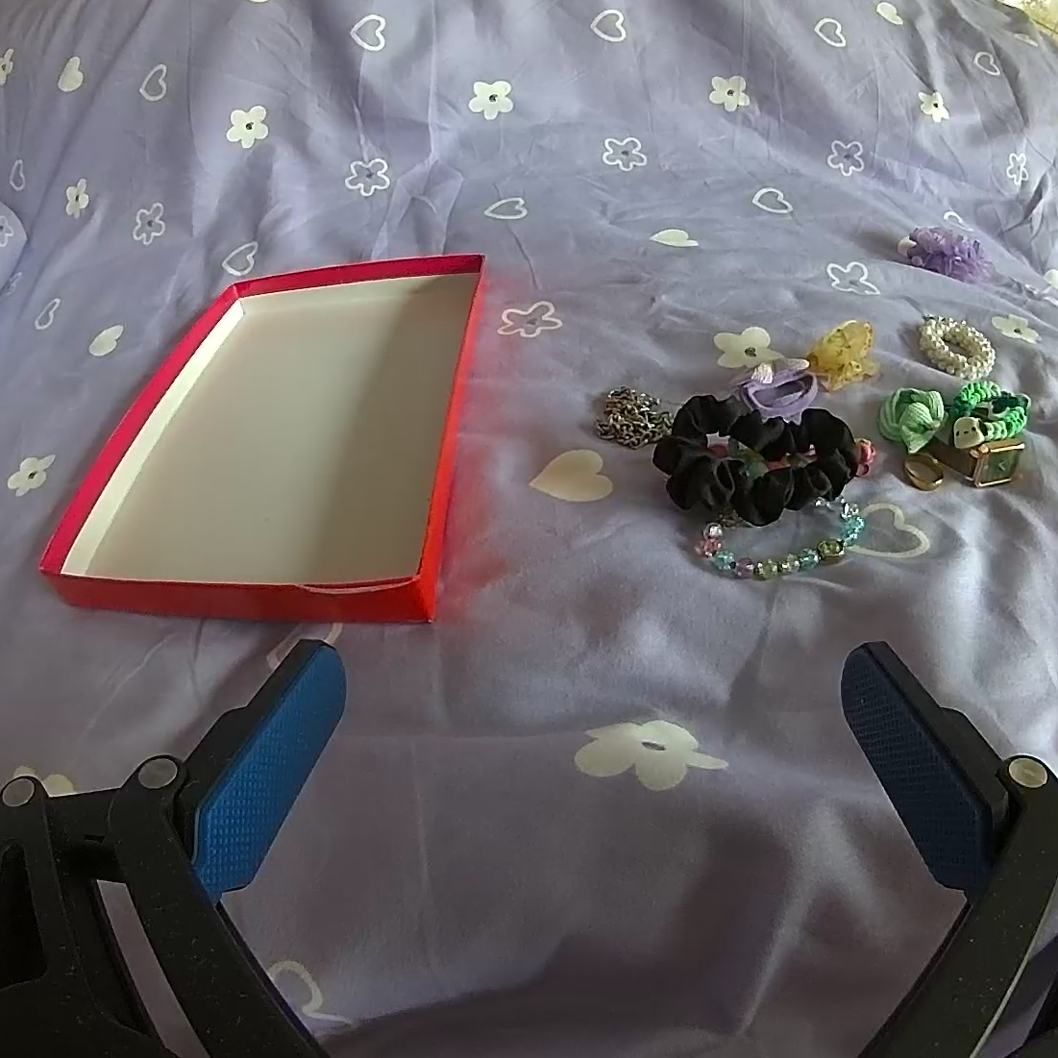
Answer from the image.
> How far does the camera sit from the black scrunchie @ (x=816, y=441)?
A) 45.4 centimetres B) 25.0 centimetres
B
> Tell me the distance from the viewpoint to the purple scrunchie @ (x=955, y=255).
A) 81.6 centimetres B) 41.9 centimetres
B
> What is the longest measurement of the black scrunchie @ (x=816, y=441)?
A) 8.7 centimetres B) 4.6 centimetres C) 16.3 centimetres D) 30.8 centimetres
A
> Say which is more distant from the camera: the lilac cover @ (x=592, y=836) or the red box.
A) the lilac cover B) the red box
B
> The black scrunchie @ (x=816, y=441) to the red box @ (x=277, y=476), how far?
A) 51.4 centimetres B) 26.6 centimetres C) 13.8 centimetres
B
